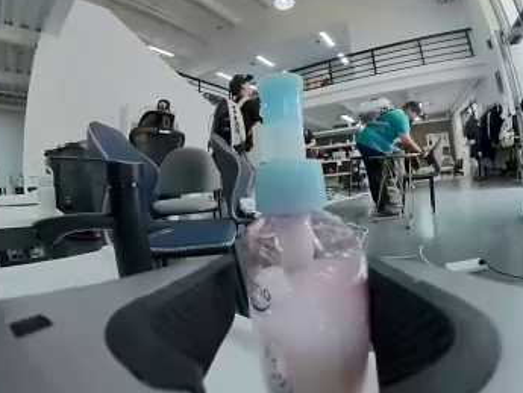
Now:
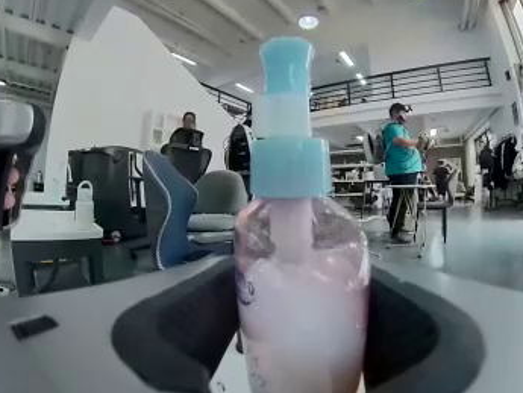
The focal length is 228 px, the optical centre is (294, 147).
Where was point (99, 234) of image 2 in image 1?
[60, 220]
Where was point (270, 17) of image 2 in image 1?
[246, 1]
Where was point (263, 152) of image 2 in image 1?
moved
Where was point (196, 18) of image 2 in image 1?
[169, 8]
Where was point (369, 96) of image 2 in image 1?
[351, 74]
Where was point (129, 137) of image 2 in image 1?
hidden
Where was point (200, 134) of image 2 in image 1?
[171, 116]
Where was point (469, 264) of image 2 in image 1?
[461, 233]
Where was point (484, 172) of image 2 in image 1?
[471, 143]
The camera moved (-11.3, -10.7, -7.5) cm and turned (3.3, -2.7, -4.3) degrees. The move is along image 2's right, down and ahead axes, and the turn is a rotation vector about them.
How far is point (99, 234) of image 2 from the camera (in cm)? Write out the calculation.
Same point in image 1: (60, 220)
Lens distortion: too large to triangulate
Estimated depth ≈ 78.1 cm
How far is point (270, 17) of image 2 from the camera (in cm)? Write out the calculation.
Same point in image 1: (246, 1)
Lens distortion: too large to triangulate
Estimated depth ≈ 652.3 cm
